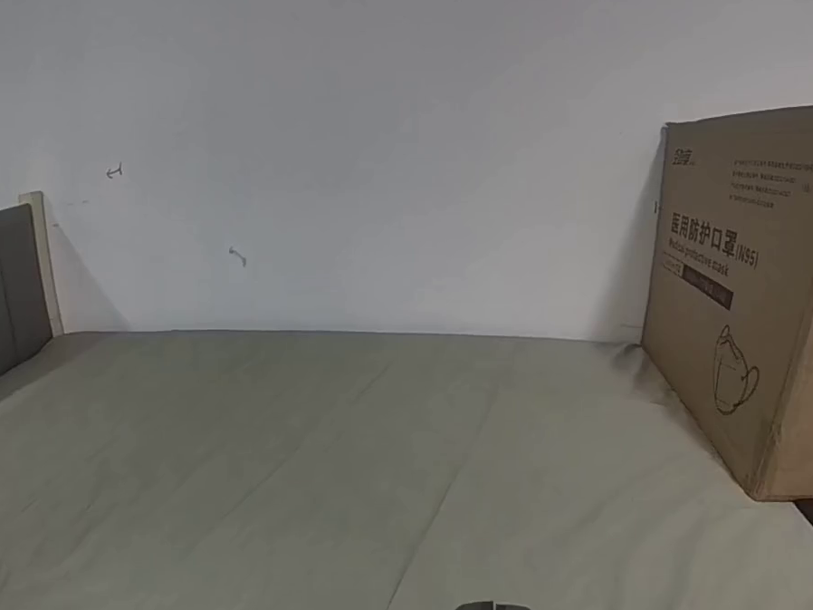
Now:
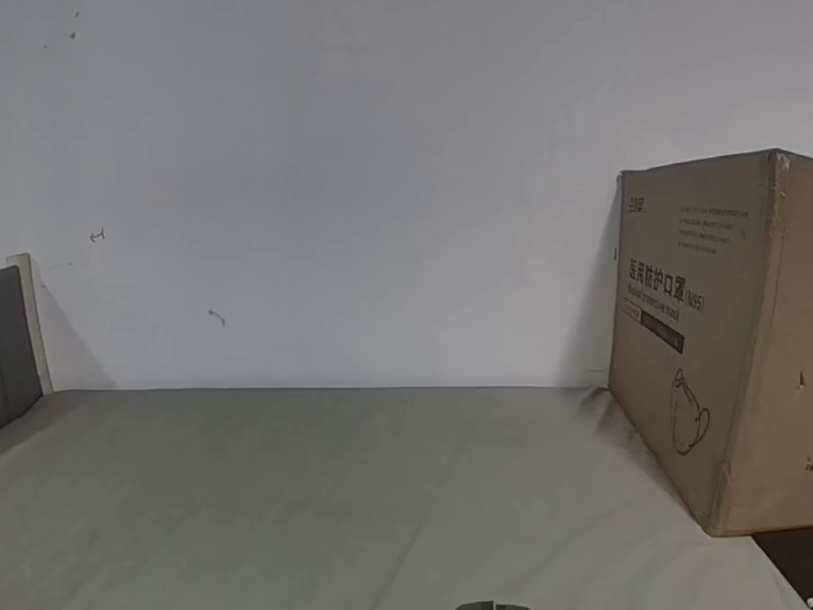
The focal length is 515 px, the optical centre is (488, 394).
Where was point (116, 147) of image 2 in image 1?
[137, 80]
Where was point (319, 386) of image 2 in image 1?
[342, 330]
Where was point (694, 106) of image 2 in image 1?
[743, 63]
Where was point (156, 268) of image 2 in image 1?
[175, 205]
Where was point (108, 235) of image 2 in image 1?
[125, 171]
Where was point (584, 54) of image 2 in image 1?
[632, 2]
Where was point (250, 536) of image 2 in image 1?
[272, 481]
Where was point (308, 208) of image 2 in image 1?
[338, 145]
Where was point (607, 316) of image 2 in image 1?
[644, 271]
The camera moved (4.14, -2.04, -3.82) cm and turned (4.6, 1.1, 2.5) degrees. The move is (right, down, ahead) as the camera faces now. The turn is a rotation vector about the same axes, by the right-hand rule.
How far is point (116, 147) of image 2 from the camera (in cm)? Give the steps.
Match in image 1: (137, 80)
Lens distortion: too large to triangulate
Depth by eye ≈ 93.0 cm
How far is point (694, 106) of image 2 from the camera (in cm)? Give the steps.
Match in image 1: (743, 63)
Lens distortion: too large to triangulate
Depth by eye ≈ 98.4 cm
